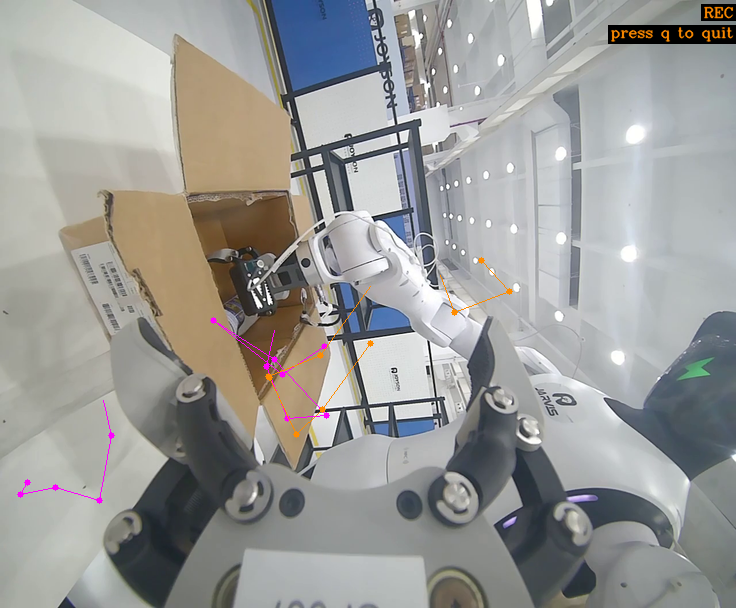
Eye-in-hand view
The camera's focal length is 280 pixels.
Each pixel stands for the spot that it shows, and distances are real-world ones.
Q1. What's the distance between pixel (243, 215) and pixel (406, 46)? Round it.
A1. 5.3m

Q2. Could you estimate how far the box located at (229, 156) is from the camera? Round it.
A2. 0.3m

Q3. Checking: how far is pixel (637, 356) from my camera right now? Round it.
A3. 4.0m

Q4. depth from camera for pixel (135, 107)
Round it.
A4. 0.4m

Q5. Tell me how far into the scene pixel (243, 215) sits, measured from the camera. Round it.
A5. 0.5m

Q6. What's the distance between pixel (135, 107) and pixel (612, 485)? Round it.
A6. 0.8m

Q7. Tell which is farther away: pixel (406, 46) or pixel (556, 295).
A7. Pixel (556, 295)

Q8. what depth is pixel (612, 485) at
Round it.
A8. 0.3m

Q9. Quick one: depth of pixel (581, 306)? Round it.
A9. 4.2m

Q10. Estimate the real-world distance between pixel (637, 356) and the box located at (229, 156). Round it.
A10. 5.9m

